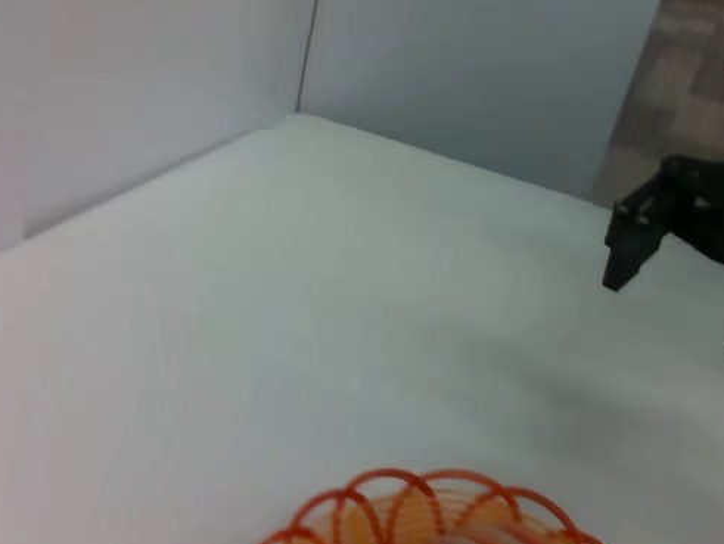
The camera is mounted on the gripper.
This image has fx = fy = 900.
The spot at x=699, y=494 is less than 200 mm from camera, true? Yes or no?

No

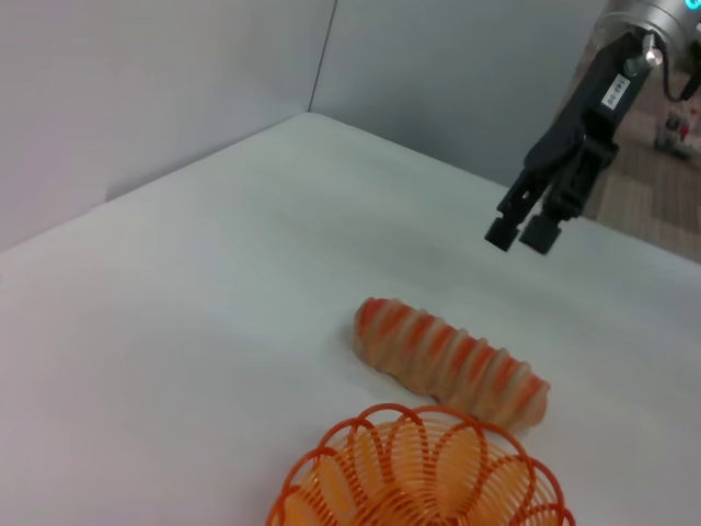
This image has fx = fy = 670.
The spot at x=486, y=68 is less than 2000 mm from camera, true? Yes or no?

Yes

